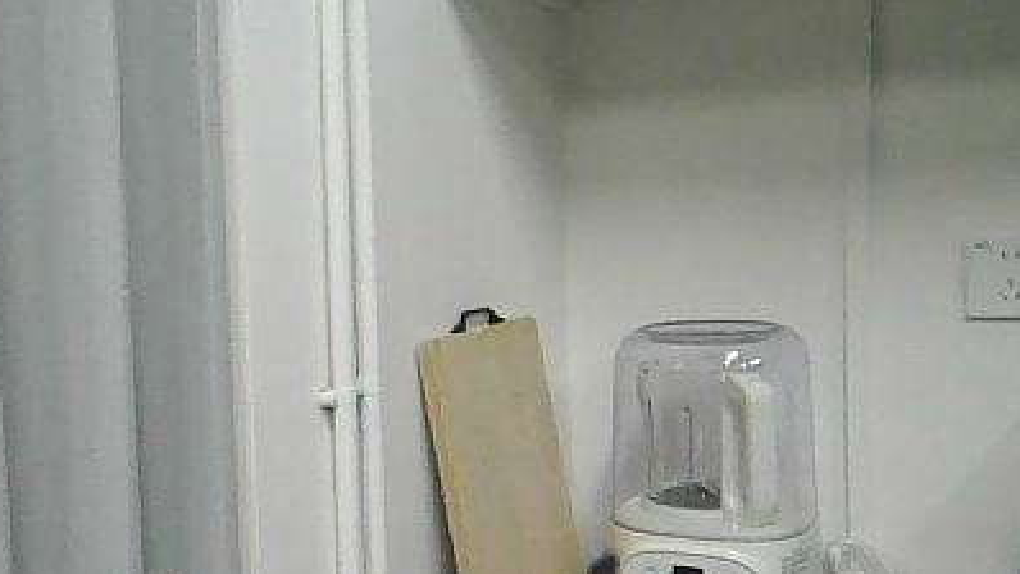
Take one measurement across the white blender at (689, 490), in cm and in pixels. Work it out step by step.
Physical size ≈ 20.2 cm
Opposite edges: (613, 490), (813, 490)
Size in the image = 813 − 613 = 200 px
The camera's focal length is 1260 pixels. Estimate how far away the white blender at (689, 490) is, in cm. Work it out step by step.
Distance = focal length × physical size / size in the image = 1260 × 20.2 / 200 = 127.3 cm
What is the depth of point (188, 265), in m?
0.908
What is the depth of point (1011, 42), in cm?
130.4
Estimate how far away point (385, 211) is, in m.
1.133
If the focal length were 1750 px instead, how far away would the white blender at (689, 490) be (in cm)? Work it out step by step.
Distance = focal length × physical size / size in the image = 1750 × 20.2 / 200 = 176.8 cm
